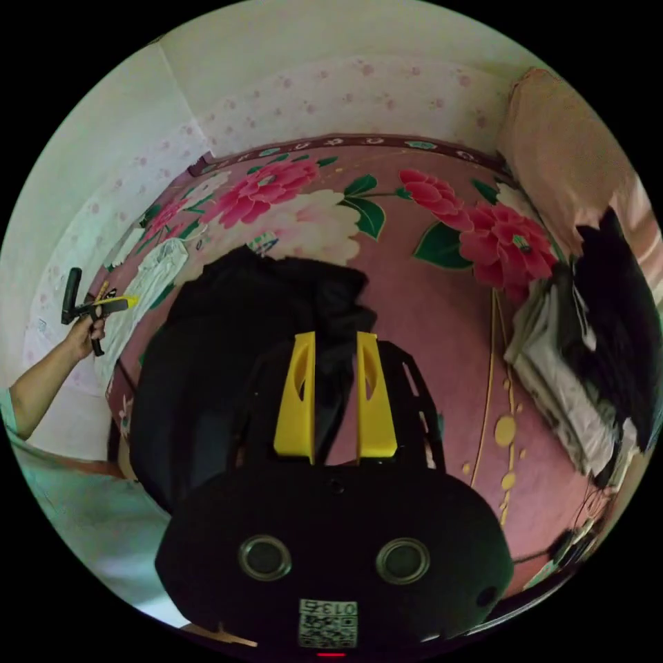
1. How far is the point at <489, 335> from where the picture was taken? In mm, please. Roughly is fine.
318 mm
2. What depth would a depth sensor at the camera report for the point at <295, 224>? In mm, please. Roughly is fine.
540 mm
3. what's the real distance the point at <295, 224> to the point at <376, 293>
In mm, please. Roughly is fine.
363 mm
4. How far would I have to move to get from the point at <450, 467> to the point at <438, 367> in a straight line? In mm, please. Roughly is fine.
178 mm
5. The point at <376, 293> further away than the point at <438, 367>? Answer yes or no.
Yes
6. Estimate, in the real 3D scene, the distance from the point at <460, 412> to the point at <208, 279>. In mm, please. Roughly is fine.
700 mm
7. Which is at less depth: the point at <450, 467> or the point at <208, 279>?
The point at <450, 467>
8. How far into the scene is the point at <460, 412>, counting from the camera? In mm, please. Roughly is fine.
275 mm
